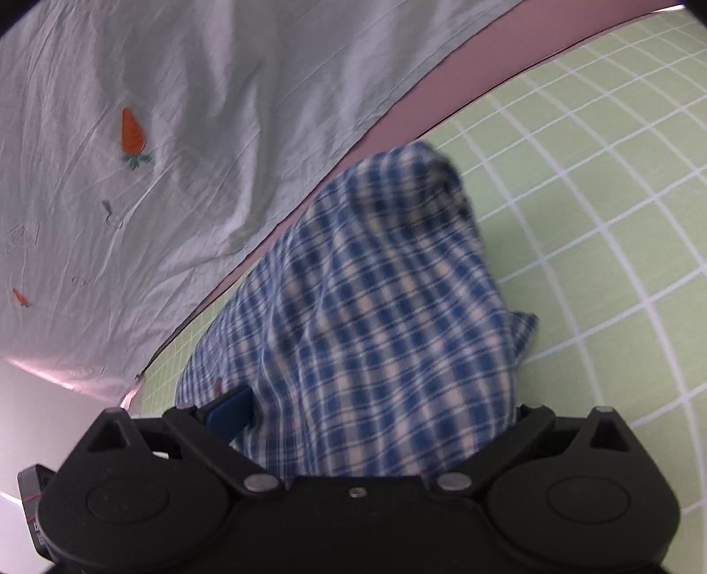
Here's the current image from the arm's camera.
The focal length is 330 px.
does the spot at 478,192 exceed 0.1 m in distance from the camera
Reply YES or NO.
YES

